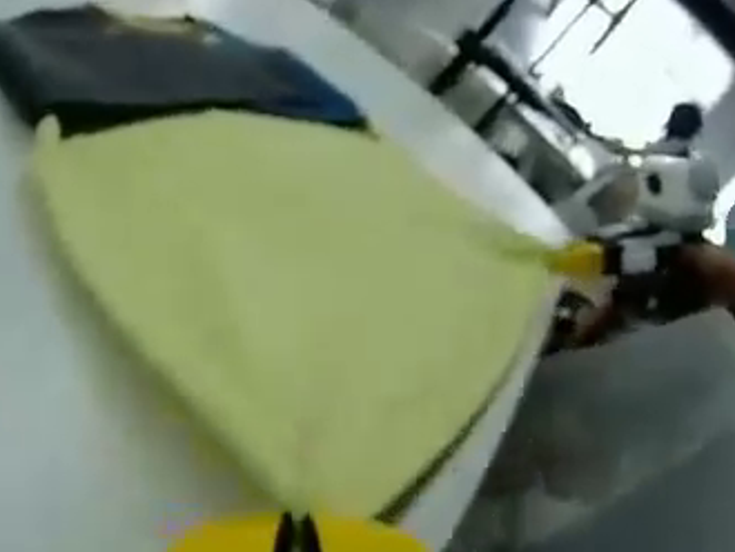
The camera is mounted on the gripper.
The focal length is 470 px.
Question: Looking at this photo, is the spot at (275, 107) or the spot at (27, 441) farther from where the picture was taken?
Answer: The spot at (275, 107)

Question: depth of the spot at (212, 79)
Roughly is fine. Spell it out.
Answer: Thirty-four centimetres

Question: From the camera, how far is the spot at (90, 357)? Roughly is fine. Spell it out.
Answer: Fifteen centimetres

Question: between the spot at (468, 472) and the spot at (150, 328) which is further from camera
Answer: The spot at (468, 472)

